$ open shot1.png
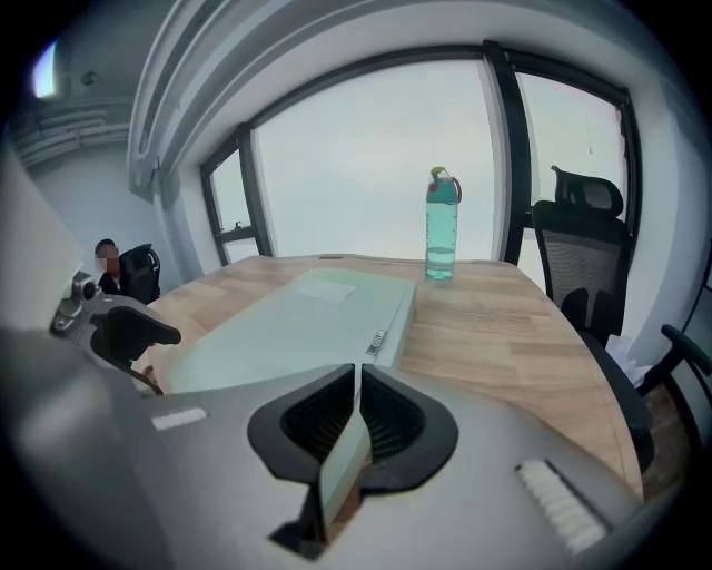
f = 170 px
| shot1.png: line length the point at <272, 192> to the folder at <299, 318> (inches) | 51.4 |
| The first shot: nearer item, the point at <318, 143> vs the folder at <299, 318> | folder at <299, 318> |
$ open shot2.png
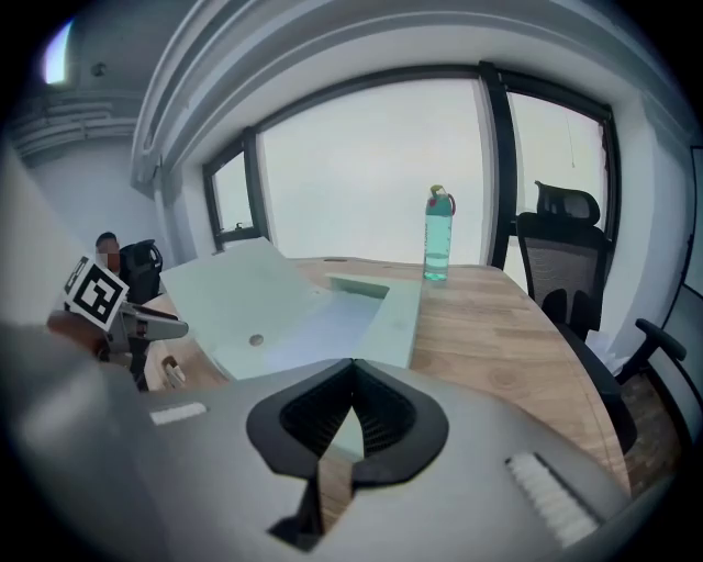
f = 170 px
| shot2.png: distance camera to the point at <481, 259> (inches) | 31.0 |
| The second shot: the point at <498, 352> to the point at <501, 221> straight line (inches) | 29.5 |
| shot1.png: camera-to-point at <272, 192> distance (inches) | 43.8 |
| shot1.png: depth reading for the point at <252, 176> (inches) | 41.5 |
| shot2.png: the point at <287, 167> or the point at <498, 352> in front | point at <498, 352> |
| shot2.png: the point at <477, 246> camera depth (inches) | 30.8 |
